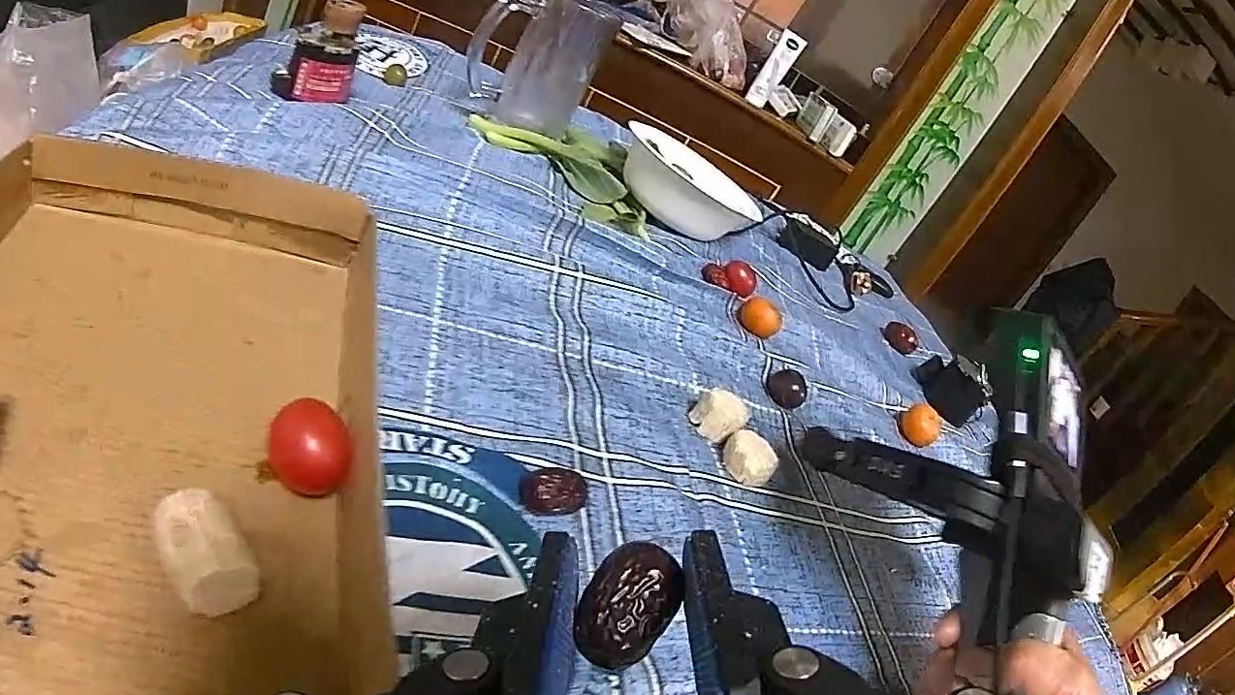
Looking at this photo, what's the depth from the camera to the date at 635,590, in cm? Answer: The date at 635,590 sits about 11.4 centimetres away.
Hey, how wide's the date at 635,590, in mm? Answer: Maybe 18 millimetres.
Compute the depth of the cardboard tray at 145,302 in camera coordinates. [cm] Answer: Roughly 18.9 centimetres.
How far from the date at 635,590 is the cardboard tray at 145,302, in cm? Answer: I'd say 23.4 centimetres.
